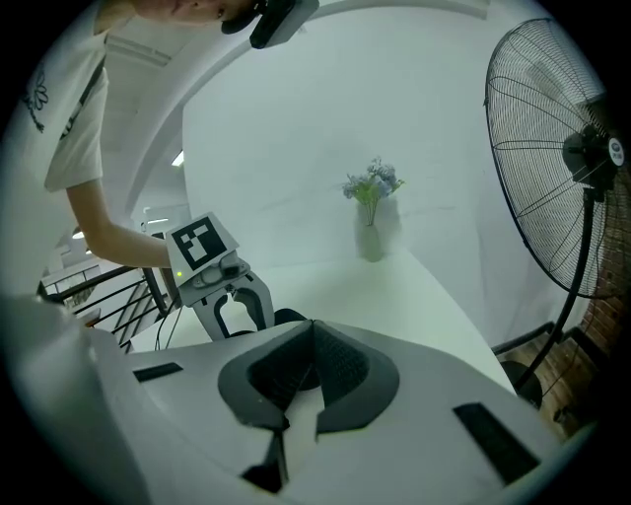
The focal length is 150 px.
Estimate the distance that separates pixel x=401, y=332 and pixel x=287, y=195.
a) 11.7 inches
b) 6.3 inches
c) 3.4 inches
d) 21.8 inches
d
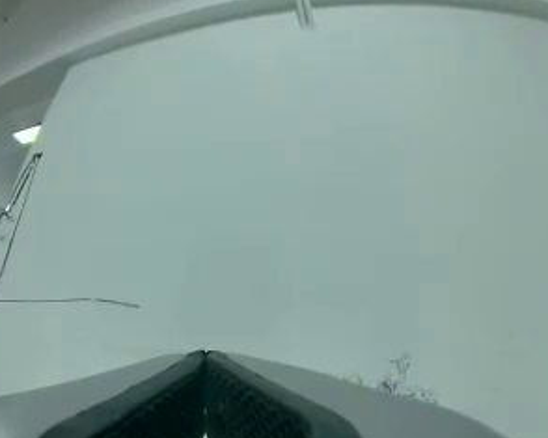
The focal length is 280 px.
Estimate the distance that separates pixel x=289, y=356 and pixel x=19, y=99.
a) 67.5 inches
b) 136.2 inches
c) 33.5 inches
a
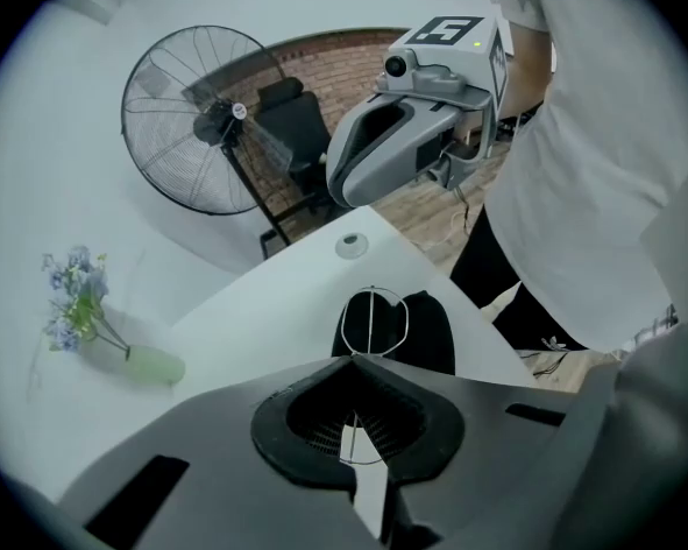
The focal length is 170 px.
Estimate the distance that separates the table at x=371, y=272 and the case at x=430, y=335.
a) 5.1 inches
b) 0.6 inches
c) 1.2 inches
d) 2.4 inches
a
